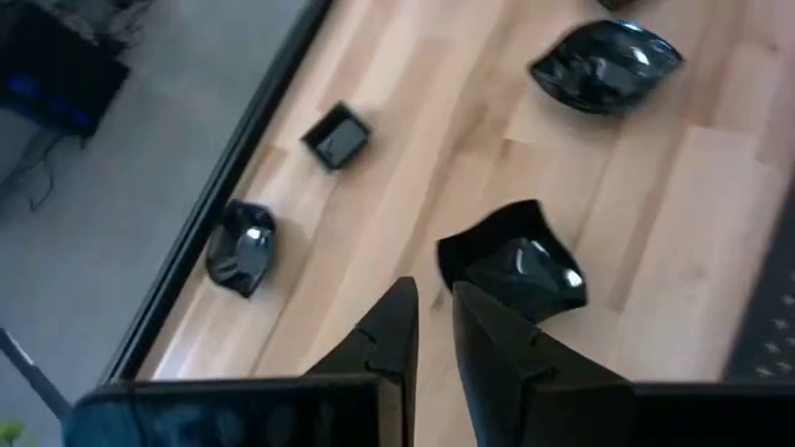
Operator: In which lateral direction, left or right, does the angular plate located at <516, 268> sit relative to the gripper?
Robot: right
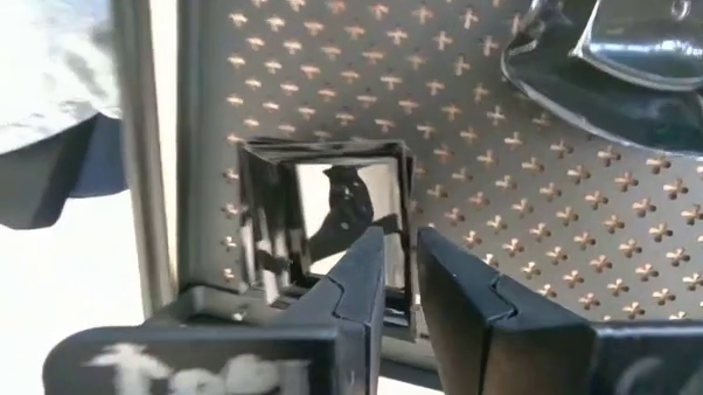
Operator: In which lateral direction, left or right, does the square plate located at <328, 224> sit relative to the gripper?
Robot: left
